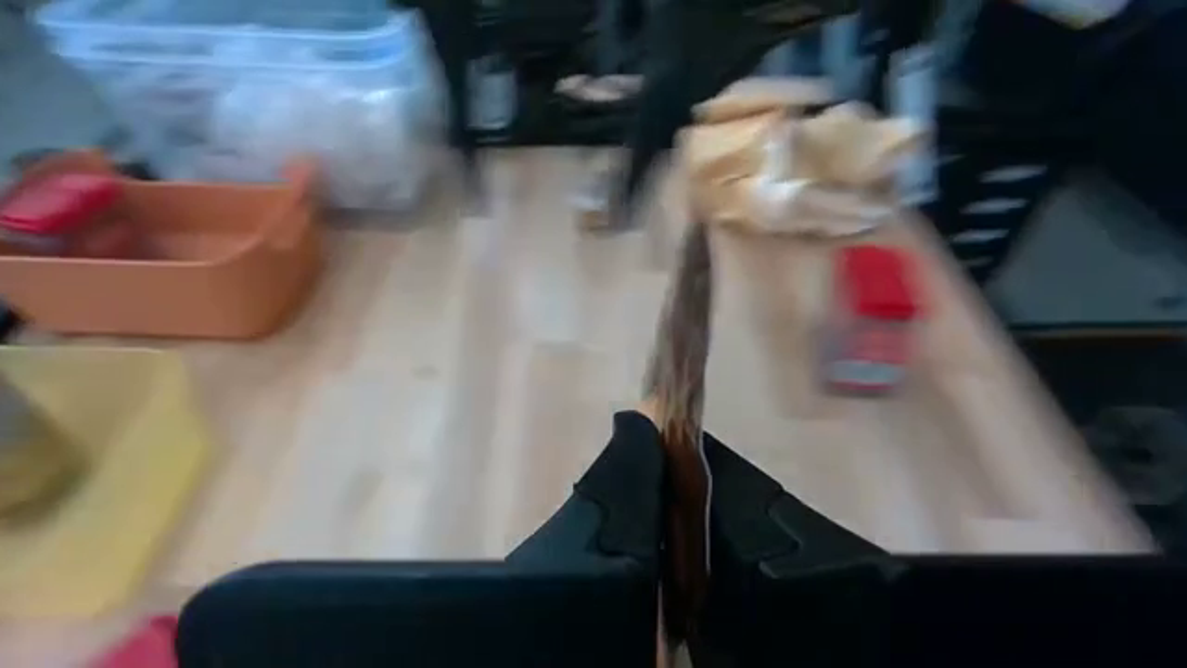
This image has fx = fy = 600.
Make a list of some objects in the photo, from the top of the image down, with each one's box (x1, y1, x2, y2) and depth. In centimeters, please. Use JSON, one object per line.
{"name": "clear plastic storage box", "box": [37, 0, 443, 208], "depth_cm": 46.4}
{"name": "clear plastic bag", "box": [193, 22, 445, 210], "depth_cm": 49.0}
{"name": "orange plastic bin", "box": [0, 152, 321, 340], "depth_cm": 38.4}
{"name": "red-lidded spice jar", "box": [0, 174, 141, 258], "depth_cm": 41.1}
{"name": "red object", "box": [0, 174, 119, 234], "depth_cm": 40.9}
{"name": "red-lidded spice jar", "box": [823, 245, 920, 393], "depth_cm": 35.7}
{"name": "yellow tray", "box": [0, 347, 210, 618], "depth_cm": 30.5}

